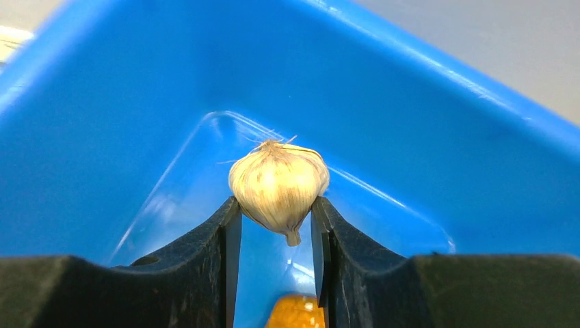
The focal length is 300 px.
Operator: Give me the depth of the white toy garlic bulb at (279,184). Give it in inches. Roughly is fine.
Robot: It's about 5 in away.
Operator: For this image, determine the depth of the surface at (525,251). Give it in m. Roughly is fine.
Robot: Depth: 0.20 m.
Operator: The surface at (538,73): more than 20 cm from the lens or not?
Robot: Yes.
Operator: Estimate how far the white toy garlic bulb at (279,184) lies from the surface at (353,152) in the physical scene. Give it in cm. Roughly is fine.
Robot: Best guess: 12 cm.
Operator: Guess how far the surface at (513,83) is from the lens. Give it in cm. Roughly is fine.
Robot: 30 cm or so.
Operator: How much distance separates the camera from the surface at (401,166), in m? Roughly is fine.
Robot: Somewhere near 0.22 m.
